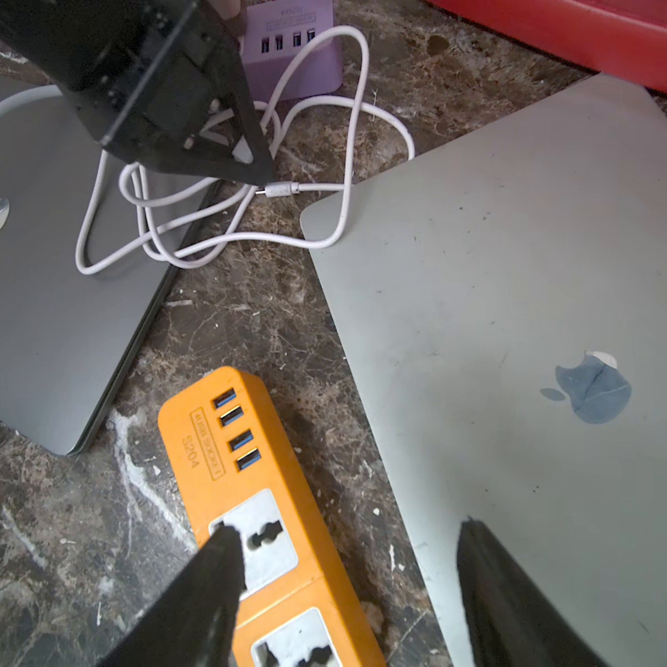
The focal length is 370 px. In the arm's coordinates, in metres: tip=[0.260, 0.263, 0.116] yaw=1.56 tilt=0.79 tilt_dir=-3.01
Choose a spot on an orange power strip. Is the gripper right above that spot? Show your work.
Orange power strip: pixel (242, 482)
Going straight down, the gripper lands at: (380, 503)
Gap right in the picture ≈ -0.063 m
Gap up in the picture ≈ 0.010 m
Picture right, in the arm's axes = (cos(yaw), sin(yaw)) = (cos(1.56), sin(1.56)) = (0.011, 1.000)
Picture up, in the arm's axes = (-sin(yaw), cos(yaw)) = (-1.000, 0.011)
Move = gap right · picture right + gap up · picture up = -0.063 · (0.011, 1.000) + 0.010 · (-1.000, 0.011) = (-0.011, -0.063) m
Goal = tip + move = (0.260, 0.263) + (-0.011, -0.063) = (0.249, 0.200) m
Distance to move = √((-0.011)² + (-0.063)²) = 0.064 m
Lined up (within 0.02 m)? 0.064 ≥ 0.02, so no
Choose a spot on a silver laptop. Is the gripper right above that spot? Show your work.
Silver laptop: pixel (26, 334)
Going straight down, the gripper lands at: (380, 503)
Gap right in the picture ≈ -0.223 m
Gap up in the picture ≈ 0.089 m
Picture right, in the arm's axes = (cos(yaw), sin(yaw)) = (cos(1.56), sin(1.56)) = (0.011, 1.000)
Picture up, in the arm's axes = (-sin(yaw), cos(yaw)) = (-1.000, 0.011)
Move = gap right · picture right + gap up · picture up = -0.223 · (0.011, 1.000) + 0.089 · (-1.000, 0.011) = (-0.091, -0.222) m
Goal = tip + move = (0.260, 0.263) + (-0.091, -0.222) = (0.169, 0.041) m
Distance to move = √((-0.091)² + (-0.222)²) = 0.240 m
Lined up (within 0.02 m)? 0.240 ≥ 0.02, so no
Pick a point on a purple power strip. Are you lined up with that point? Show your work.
Purple power strip: pixel (286, 24)
Going straight down, the gripper lands at: (380, 503)
Gap right in the picture ≈ -0.056 m
Gap up in the picture ≈ 0.277 m
Picture right, in the arm's axes = (cos(yaw), sin(yaw)) = (cos(1.56), sin(1.56)) = (0.011, 1.000)
Picture up, in the arm's axes = (-sin(yaw), cos(yaw)) = (-1.000, 0.011)
Move = gap right · picture right + gap up · picture up = -0.056 · (0.011, 1.000) + 0.277 · (-1.000, 0.011) = (-0.278, -0.053) m
Goal = tip + move = (0.260, 0.263) + (-0.278, -0.053) = (-0.018, 0.210) m
Distance to move = √((-0.278)² + (-0.053)²) = 0.283 m
Lined up (within 0.02 m)? 0.283 ≥ 0.02, so no
